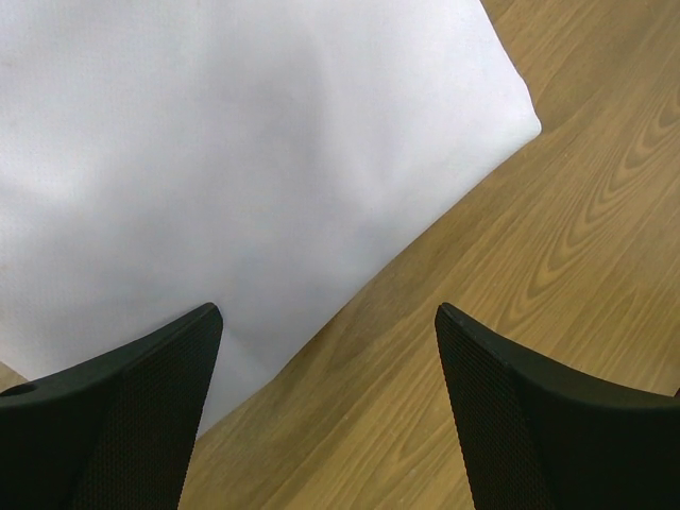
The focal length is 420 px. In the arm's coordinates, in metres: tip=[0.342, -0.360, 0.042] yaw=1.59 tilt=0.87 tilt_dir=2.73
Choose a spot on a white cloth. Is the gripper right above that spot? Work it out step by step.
White cloth: pixel (241, 154)
Where the gripper would land: (311, 305)
Offset right in the image: about -0.026 m
Offset up in the image: about 0.056 m
Image right, in the arm's axes = (cos(yaw), sin(yaw)) = (cos(1.59), sin(1.59)) = (-0.019, 1.000)
Image up, in the arm's axes = (-sin(yaw), cos(yaw)) = (-1.000, -0.019)
Move = offset right * image right + offset up * image up = -0.026 * (-0.019, 1.000) + 0.056 * (-1.000, -0.019) = (-0.056, -0.027) m
Goal = tip + move = (0.342, -0.360) + (-0.056, -0.027) = (0.286, -0.387) m
Length of the move = sqrt((-0.056)^2 + (-0.027)^2) = 0.062 m
Lined up (within 0.02 m)? 0.062 >= 0.02, so no
